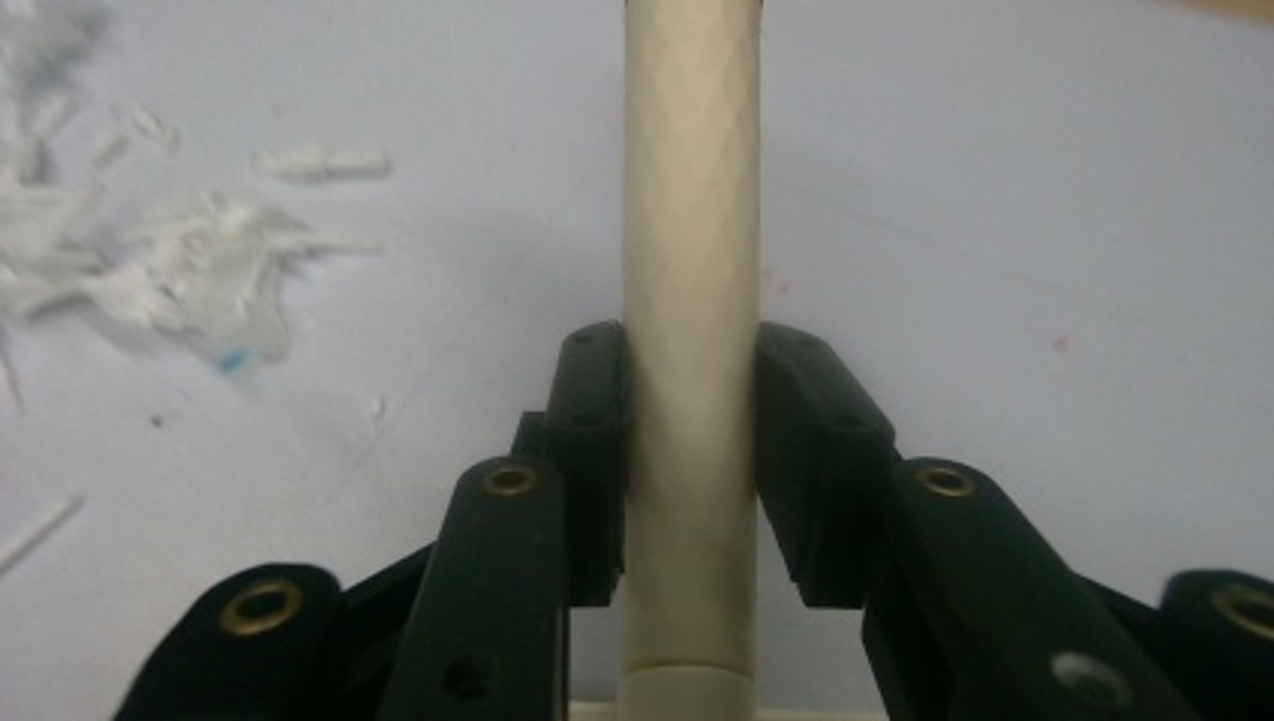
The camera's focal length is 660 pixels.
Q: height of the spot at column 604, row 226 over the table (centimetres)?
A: ~0.0 cm
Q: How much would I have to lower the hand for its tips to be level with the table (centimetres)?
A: ~3.9 cm
